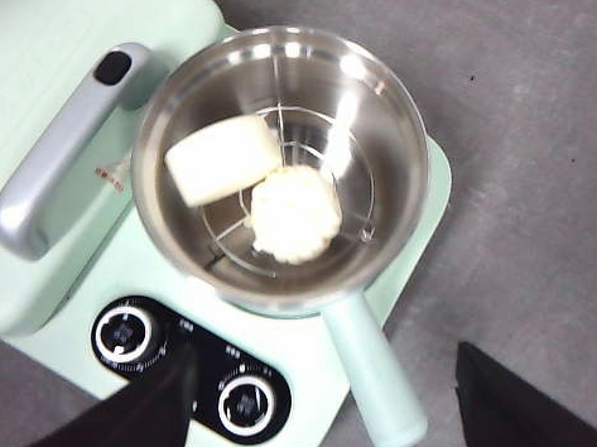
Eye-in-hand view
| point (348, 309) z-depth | 30.1 centimeters |
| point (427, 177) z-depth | 29.1 centimeters |
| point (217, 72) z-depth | 32.3 centimeters |
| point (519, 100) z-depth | 45.5 centimeters |
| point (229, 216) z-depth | 33.7 centimeters |
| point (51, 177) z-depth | 31.5 centimeters |
